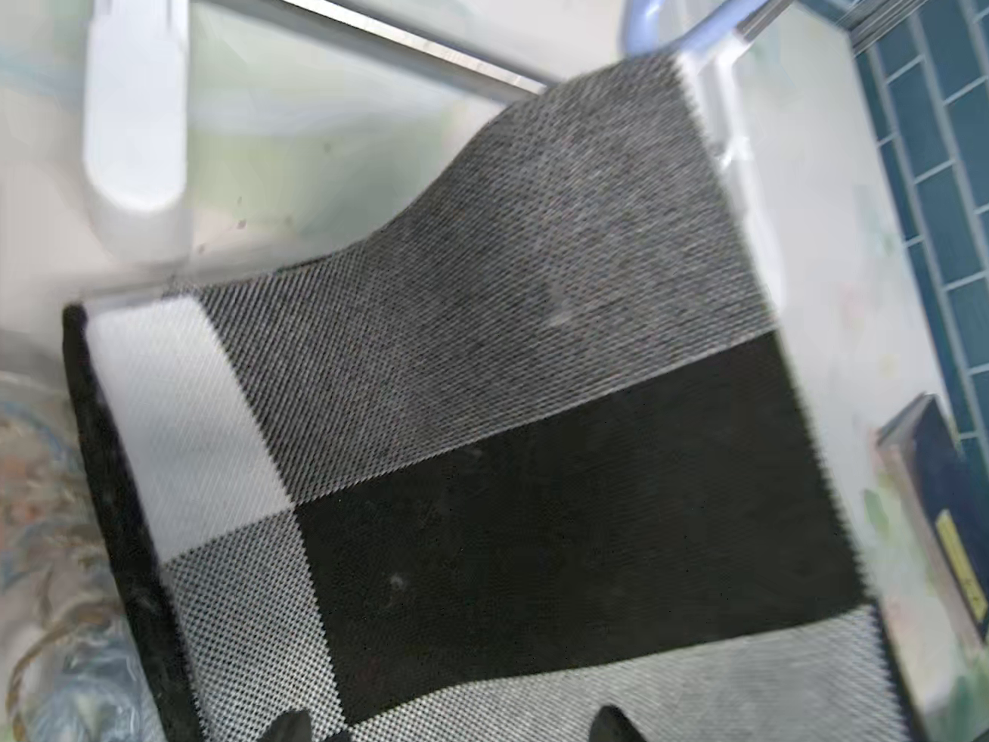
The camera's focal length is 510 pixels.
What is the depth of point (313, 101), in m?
0.261
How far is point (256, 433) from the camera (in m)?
0.163
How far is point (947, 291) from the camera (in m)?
0.577
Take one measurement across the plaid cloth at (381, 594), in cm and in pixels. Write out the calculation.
Physical size ≈ 20.6 cm
Opposite edges: (148, 676), (813, 443)
Size in pixels = √((813 - 148)² + (676 - 443)²) = 705 px
